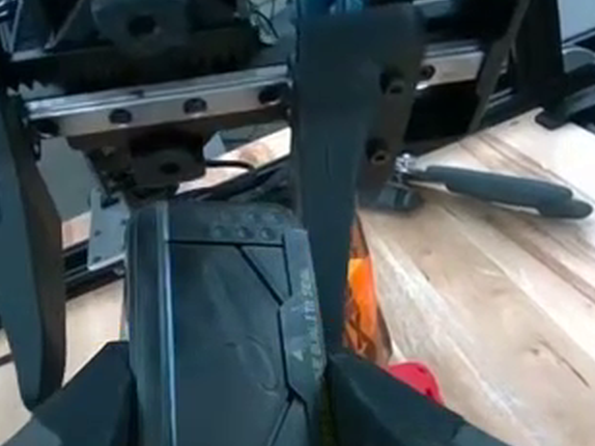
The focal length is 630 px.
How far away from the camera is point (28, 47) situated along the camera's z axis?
16.0cm

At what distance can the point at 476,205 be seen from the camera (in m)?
0.527

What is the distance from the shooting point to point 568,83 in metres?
0.616

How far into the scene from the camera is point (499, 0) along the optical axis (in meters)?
0.166

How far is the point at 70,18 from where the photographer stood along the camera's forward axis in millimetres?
154

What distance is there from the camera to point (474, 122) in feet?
0.636

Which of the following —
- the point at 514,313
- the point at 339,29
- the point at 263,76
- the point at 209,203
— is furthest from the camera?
the point at 514,313

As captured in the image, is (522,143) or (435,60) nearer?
(435,60)

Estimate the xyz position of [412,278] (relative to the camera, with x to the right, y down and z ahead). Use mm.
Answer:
(81, 41, 474)

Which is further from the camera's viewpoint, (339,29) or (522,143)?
(522,143)

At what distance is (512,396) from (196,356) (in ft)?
1.037

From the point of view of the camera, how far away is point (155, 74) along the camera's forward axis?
0.164m

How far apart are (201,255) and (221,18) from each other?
0.276ft

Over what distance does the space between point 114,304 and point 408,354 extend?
279 millimetres

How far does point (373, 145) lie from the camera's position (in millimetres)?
172

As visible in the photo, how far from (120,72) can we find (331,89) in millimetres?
56

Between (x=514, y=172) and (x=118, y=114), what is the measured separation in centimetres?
44.3

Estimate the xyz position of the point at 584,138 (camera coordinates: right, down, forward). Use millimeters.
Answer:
(228, -67, 563)

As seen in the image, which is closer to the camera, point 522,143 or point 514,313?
point 514,313

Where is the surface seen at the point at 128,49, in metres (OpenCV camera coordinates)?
(-0.043, -0.044, 0.156)

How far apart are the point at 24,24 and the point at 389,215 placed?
0.427 meters

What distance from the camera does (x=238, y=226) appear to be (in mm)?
106

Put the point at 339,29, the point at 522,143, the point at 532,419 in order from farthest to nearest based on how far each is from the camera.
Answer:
the point at 522,143 → the point at 532,419 → the point at 339,29
